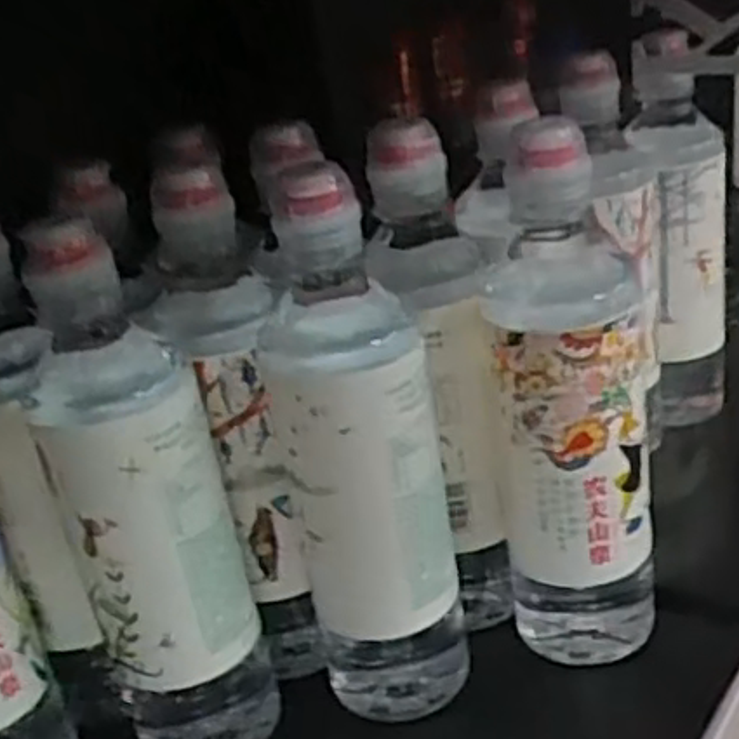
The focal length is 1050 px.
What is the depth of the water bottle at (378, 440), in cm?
40.9
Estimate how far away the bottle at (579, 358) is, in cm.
42.7
